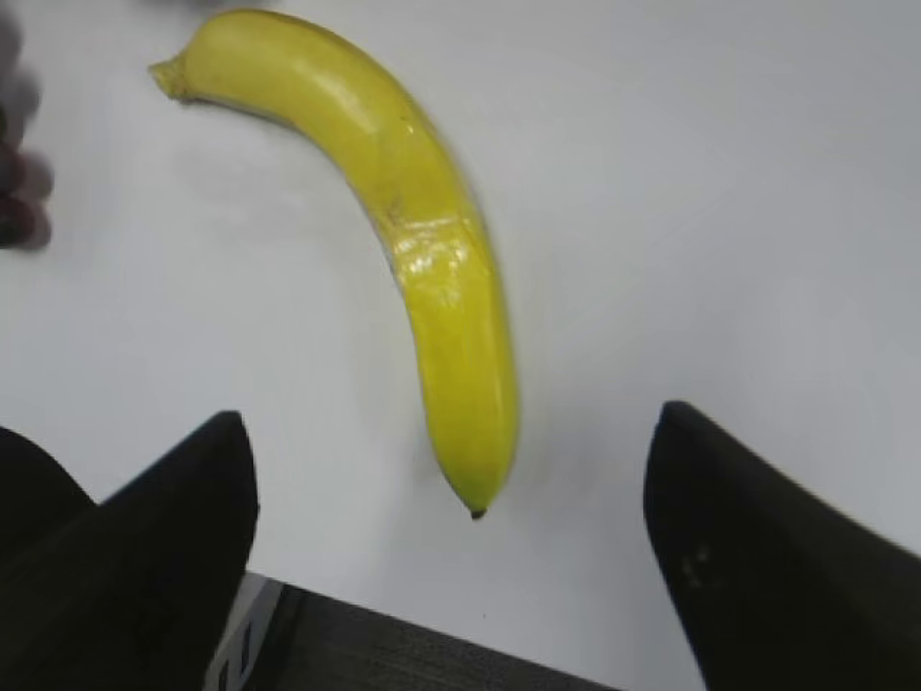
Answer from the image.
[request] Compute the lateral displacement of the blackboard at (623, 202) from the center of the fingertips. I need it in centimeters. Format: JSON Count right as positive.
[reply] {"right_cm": null}
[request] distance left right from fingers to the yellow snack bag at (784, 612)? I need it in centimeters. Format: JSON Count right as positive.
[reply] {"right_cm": null}
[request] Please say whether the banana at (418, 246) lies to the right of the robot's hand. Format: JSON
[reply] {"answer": false}
